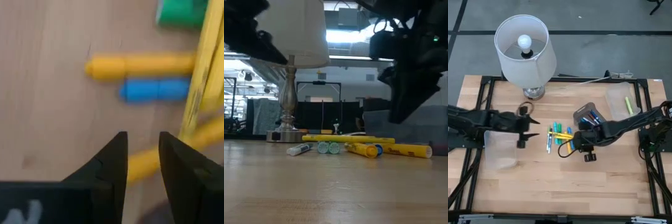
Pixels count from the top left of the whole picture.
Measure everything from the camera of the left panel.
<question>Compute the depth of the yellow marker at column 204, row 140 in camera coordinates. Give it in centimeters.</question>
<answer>About 15.1 cm.</answer>
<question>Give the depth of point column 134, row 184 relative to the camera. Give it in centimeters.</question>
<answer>About 15.5 cm.</answer>
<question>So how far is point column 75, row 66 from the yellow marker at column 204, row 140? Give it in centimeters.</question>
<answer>About 11.3 cm.</answer>
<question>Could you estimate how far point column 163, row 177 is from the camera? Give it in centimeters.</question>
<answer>About 9.5 cm.</answer>
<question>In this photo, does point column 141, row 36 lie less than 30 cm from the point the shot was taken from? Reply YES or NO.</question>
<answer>YES.</answer>
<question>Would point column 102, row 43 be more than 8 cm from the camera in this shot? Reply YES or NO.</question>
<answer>YES.</answer>
